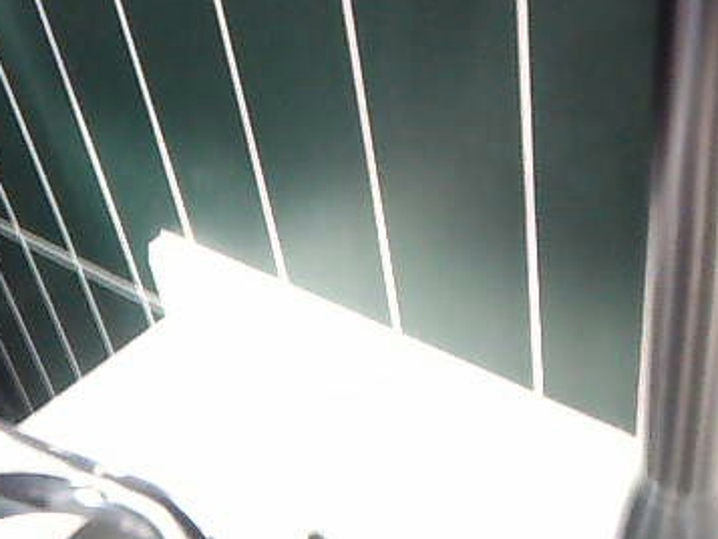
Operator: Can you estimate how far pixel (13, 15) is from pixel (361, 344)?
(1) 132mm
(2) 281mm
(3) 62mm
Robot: 2
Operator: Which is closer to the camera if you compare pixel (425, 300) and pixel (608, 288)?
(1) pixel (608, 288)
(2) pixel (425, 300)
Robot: 1
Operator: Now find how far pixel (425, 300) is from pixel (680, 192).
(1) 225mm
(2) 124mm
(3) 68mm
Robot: 1
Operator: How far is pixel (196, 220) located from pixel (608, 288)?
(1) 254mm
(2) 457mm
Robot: 1
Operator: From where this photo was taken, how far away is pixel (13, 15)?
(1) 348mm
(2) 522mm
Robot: 2
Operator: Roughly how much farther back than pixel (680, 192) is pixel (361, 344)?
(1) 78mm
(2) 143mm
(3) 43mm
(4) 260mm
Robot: 4
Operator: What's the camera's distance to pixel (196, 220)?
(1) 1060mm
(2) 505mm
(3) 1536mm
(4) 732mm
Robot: 2
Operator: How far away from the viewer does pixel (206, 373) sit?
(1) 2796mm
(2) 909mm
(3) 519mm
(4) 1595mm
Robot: 3
